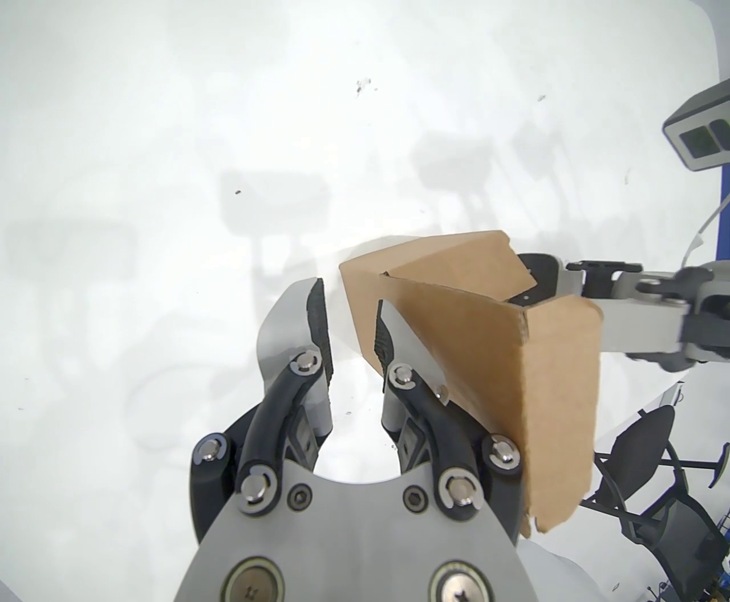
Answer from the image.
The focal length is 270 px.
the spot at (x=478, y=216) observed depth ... 23.7 cm
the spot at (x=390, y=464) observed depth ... 26.5 cm
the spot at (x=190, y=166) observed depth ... 16.1 cm
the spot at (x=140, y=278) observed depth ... 16.2 cm
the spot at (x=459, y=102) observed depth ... 21.0 cm
